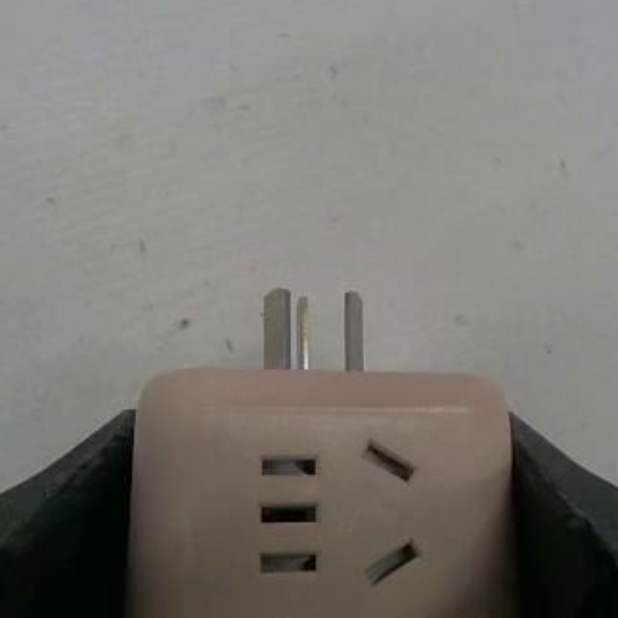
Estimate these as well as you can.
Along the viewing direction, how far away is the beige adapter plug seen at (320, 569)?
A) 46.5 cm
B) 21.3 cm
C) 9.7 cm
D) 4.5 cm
C)
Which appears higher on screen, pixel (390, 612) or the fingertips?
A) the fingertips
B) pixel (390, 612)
A)
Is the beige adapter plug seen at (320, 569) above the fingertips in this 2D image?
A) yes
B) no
B)
